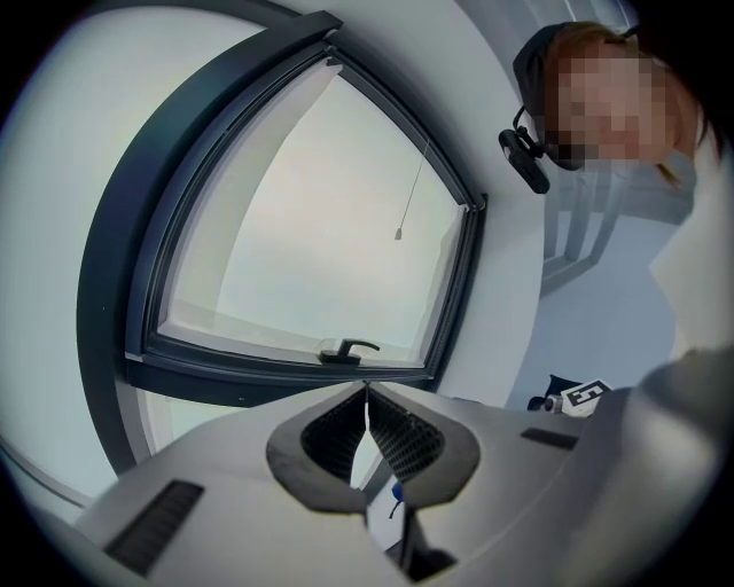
The depth at the black handle near 344,349 is 421 millimeters.
The spot at 326,406 sits 75 millimeters from the camera.
The spot at 481,220 is at a depth of 666 millimeters.
The z-distance from the camera to the spot at 289,431 is 54 millimeters.
The camera sees the spot at 486,298 at a depth of 586 millimeters.
